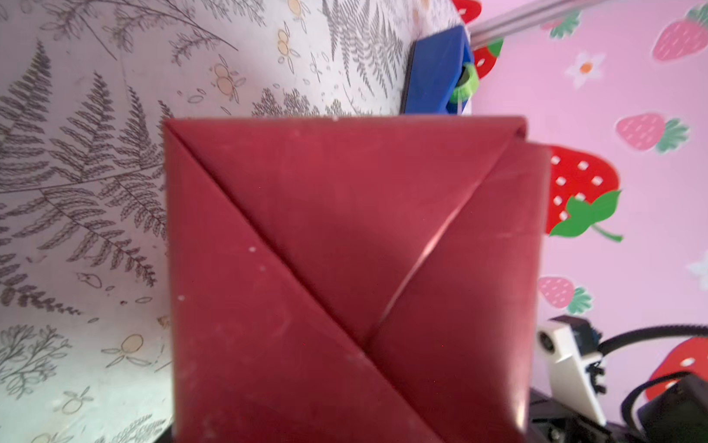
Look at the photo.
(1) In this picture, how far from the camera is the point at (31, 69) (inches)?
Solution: 4.4
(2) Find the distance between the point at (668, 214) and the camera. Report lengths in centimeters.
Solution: 51.8
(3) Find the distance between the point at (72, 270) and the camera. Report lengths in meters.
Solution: 0.122
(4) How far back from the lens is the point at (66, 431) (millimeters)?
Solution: 120
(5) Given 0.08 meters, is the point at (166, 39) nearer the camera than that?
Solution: no
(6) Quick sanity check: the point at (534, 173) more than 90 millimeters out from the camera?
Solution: no
